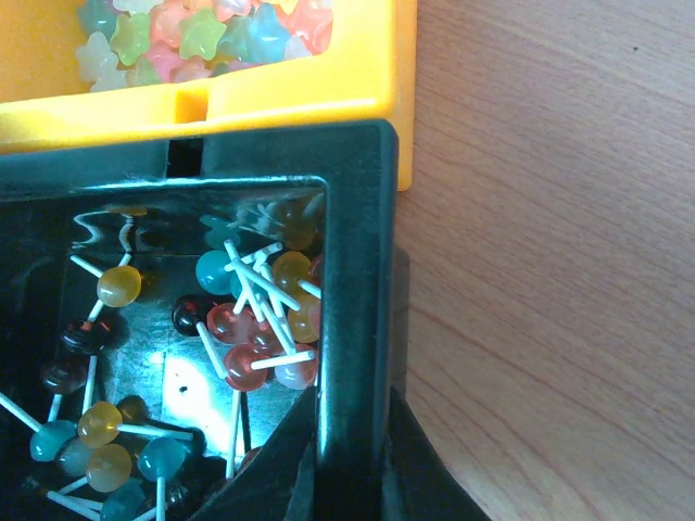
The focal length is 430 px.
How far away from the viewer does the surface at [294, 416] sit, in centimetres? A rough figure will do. Approximately 8 centimetres
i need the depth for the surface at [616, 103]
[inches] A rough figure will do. Approximately 5 inches
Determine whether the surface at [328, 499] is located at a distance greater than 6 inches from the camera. No
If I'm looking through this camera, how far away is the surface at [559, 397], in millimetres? Approximately 119 millimetres
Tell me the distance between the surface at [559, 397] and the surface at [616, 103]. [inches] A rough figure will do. Approximately 3 inches
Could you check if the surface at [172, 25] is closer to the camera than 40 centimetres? Yes
